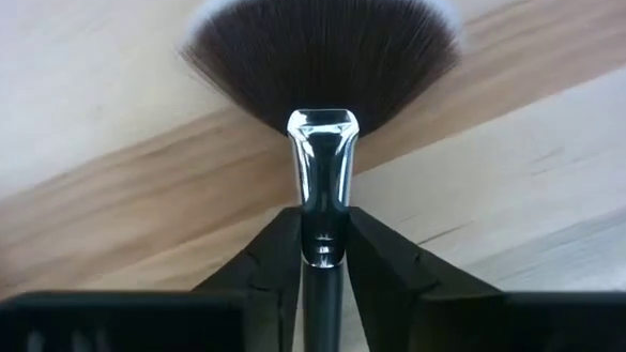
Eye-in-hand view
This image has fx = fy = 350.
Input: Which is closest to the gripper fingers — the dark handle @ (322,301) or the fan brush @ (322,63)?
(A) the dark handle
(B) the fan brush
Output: A
